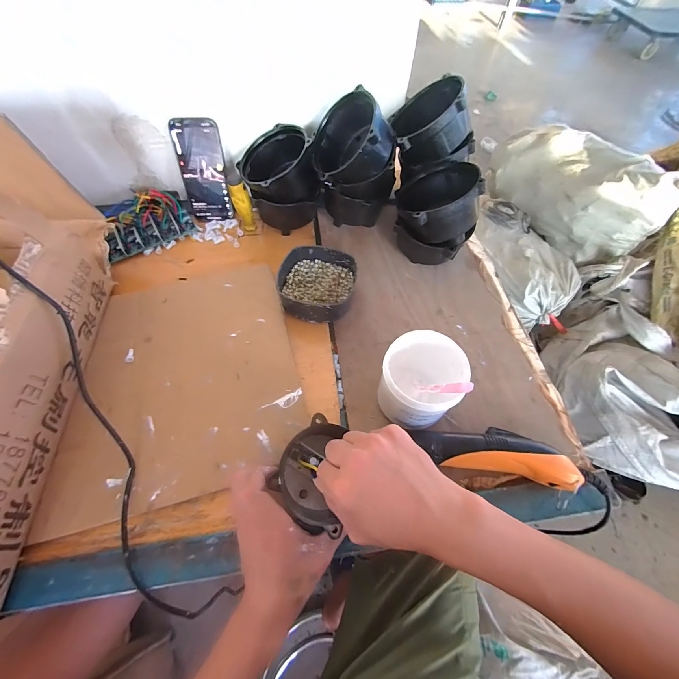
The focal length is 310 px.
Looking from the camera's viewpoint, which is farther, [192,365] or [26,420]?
[192,365]

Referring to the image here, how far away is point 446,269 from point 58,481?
0.639 meters

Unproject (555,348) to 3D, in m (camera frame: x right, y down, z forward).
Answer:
(0.844, 0.035, 1.226)

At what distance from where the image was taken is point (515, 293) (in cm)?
112.3

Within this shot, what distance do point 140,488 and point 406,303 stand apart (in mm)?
450

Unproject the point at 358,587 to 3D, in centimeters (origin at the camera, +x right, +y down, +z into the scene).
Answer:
(3.3, 43.3, 54.9)

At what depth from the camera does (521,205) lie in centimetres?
137.9

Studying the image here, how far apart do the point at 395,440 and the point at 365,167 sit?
419 mm

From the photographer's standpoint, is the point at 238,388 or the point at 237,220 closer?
the point at 238,388

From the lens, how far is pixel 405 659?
1.435 ft

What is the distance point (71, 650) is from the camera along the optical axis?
15.77 inches

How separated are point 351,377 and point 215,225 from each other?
407mm

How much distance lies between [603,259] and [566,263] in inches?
5.68

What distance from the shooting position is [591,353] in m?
1.103

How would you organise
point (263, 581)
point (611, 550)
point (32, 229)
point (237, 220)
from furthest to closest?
point (611, 550) → point (237, 220) → point (32, 229) → point (263, 581)

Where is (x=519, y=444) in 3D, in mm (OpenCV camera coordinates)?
(215, 125, 376)

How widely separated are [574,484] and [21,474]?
0.592 m

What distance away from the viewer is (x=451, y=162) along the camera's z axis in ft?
1.683

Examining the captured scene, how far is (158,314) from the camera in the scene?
1.610ft

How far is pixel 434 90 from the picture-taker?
540mm

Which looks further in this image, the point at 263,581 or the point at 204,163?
the point at 204,163

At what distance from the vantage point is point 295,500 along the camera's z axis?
0.353m

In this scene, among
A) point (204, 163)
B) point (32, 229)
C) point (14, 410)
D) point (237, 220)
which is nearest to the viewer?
point (14, 410)
